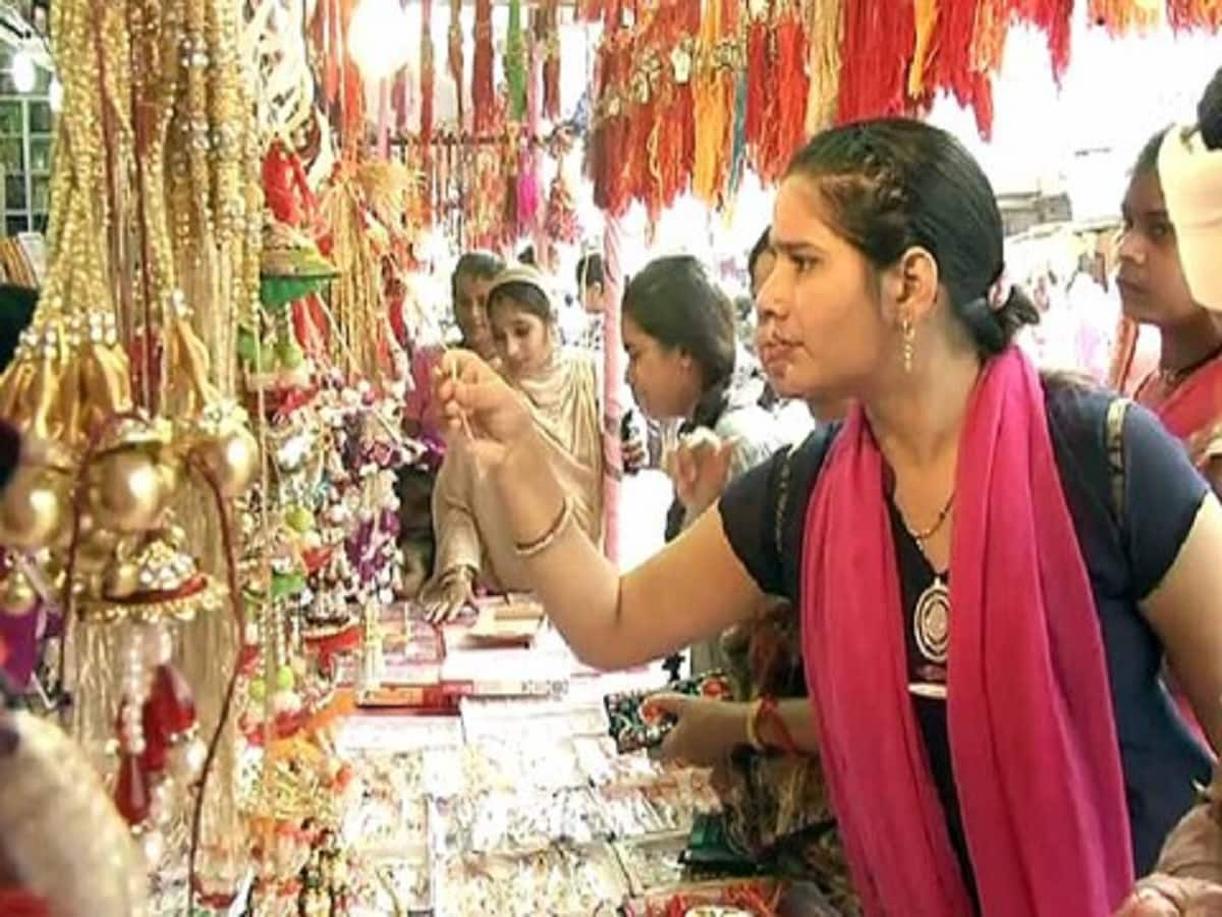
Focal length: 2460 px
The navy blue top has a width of 0.49 m.
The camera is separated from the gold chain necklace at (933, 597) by 2.30 m.
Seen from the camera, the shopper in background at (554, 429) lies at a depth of 4.37 m.
